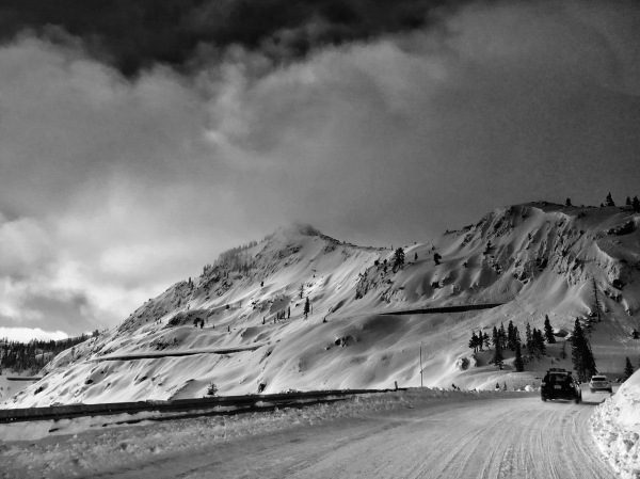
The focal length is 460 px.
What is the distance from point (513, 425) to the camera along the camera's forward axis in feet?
53.7

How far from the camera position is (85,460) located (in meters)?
9.80

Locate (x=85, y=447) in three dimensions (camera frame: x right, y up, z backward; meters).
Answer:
(-5.55, -4.93, -10.96)

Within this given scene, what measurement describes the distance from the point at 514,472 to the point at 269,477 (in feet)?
15.5

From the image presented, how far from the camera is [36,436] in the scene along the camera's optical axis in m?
12.2

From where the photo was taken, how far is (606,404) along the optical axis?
59.5 ft

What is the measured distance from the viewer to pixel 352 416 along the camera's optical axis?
19500 mm

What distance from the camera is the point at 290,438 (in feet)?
43.3

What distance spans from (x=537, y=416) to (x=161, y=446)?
1558 centimetres

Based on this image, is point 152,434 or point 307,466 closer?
point 307,466

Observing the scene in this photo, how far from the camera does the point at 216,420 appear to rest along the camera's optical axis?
55.7ft

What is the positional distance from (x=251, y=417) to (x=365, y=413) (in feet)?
18.0

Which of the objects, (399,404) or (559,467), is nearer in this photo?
(559,467)

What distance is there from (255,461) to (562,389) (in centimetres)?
2411

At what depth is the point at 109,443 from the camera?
38.3 ft

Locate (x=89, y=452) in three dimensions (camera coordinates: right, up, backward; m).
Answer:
(-5.21, -4.81, -10.43)

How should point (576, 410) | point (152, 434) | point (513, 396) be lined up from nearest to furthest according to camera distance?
point (152, 434) < point (576, 410) < point (513, 396)

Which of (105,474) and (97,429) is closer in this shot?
(105,474)

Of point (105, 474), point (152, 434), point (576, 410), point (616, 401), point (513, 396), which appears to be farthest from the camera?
point (513, 396)

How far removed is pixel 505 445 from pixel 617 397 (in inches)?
289

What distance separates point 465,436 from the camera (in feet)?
44.1

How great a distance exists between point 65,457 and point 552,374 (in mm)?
27244

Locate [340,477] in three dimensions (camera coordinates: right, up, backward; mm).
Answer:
(375, -4290, -8336)
